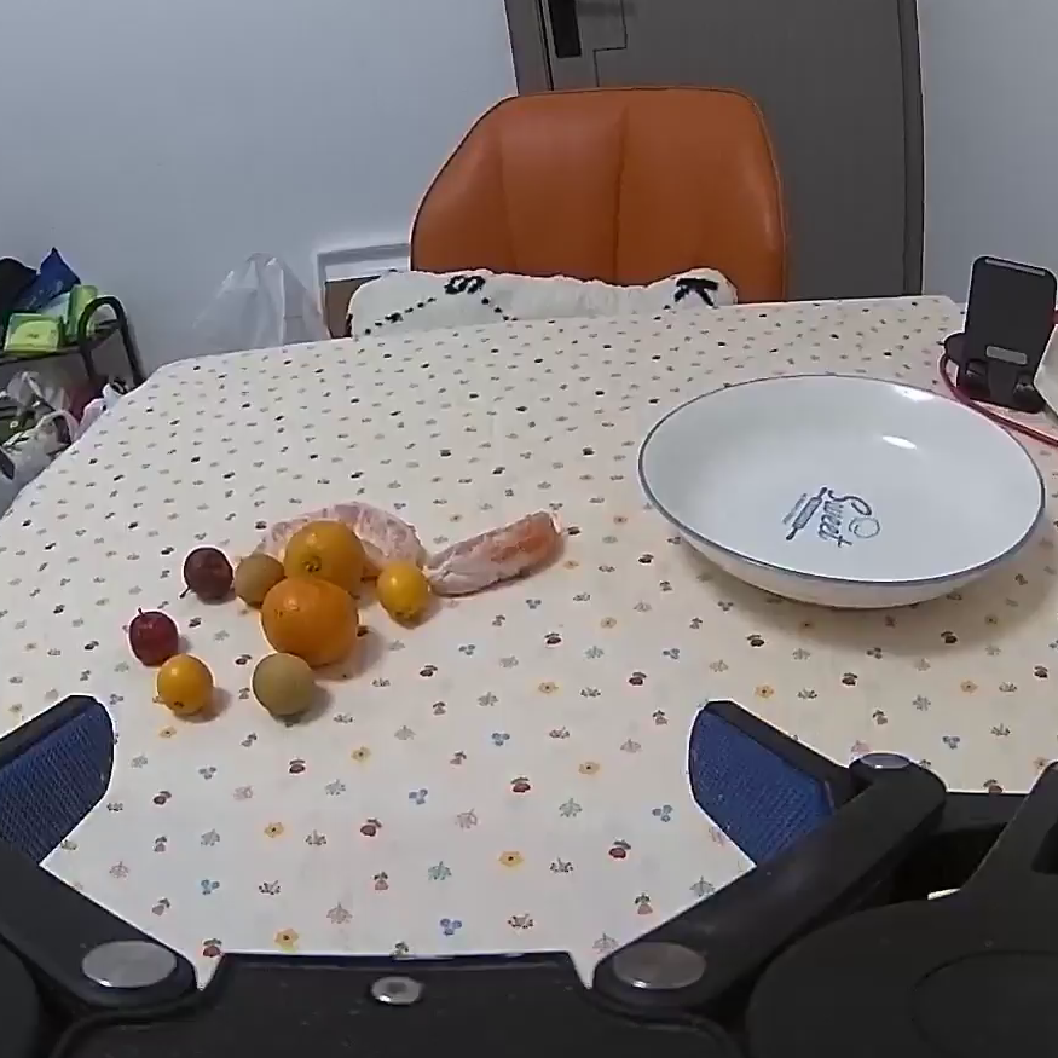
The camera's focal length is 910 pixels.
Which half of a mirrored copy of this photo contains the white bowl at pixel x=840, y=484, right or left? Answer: Left
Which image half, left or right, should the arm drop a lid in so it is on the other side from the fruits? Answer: Right
